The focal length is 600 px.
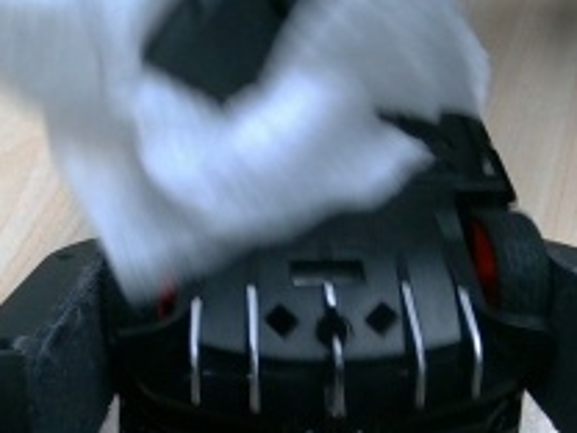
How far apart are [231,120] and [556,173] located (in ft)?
0.32

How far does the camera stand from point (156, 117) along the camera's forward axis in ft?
0.27

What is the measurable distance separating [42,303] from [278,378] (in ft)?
0.10

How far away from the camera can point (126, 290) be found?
7.7 cm

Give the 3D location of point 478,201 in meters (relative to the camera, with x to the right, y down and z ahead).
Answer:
(0.028, -0.002, 0.089)

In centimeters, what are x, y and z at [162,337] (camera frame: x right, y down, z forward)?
(-1.6, 1.5, 7.6)

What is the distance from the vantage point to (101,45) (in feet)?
0.24

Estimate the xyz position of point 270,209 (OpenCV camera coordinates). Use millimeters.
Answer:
(-3, -1, 84)

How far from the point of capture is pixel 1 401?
0.06 m

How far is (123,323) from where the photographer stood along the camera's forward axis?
79mm

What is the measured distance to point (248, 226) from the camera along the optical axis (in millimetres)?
81

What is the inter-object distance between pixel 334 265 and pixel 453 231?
0.02 m

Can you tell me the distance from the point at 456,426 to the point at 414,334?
15mm

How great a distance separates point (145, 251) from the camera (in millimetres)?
80

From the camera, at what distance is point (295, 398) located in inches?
2.88

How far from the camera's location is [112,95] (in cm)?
7.8

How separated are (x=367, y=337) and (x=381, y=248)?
1.3cm
